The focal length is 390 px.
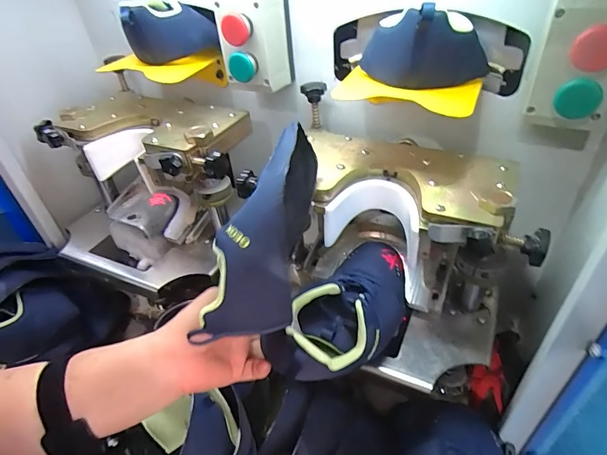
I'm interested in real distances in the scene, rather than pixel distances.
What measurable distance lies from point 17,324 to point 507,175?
0.692 m

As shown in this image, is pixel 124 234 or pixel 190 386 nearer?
pixel 190 386

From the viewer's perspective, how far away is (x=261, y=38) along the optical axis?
48.8 cm

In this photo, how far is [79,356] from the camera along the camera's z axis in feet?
1.119

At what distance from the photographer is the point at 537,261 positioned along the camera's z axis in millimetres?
369

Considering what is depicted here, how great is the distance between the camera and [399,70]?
427mm

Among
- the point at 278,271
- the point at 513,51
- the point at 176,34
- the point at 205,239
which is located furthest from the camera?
the point at 205,239

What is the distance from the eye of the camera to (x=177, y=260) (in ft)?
2.019

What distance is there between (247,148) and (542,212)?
492mm

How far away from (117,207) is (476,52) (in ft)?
1.960

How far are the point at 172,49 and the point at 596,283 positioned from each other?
0.576m

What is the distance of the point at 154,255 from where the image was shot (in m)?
0.622

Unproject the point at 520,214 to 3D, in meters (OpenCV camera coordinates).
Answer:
(0.311, -0.018, 0.543)

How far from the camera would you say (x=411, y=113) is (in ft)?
1.770

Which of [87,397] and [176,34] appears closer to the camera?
[87,397]

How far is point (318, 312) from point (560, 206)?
1.165ft

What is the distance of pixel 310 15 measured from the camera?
0.637 metres

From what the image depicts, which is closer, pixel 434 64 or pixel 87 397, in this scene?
pixel 87 397

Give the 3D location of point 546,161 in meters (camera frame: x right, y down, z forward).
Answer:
(0.312, -0.084, 0.486)

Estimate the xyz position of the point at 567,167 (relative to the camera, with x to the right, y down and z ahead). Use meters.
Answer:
(0.331, -0.075, 0.475)

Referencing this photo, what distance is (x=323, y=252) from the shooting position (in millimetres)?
536

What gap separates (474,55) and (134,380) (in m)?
0.458

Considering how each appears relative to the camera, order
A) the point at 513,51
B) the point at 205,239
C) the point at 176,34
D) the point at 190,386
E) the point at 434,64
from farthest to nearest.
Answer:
the point at 205,239 → the point at 176,34 → the point at 513,51 → the point at 434,64 → the point at 190,386
